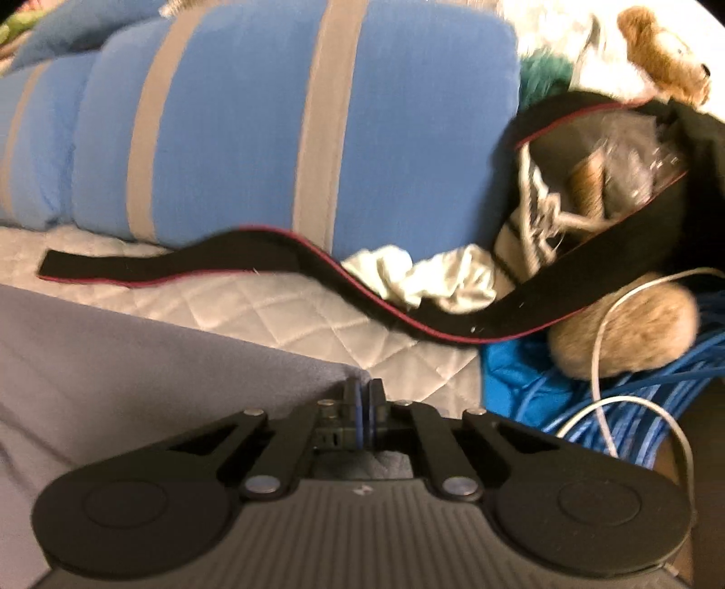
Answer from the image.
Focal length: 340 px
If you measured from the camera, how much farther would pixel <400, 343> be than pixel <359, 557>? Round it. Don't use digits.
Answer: Nine inches
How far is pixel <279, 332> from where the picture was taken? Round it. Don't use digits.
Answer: Ten inches
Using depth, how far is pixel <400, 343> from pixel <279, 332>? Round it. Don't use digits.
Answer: Four inches
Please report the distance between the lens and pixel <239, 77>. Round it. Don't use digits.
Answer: Eleven inches
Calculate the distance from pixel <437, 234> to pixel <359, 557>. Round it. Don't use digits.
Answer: Twelve inches
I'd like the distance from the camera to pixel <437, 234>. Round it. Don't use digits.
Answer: Twelve inches
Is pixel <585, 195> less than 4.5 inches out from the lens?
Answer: No
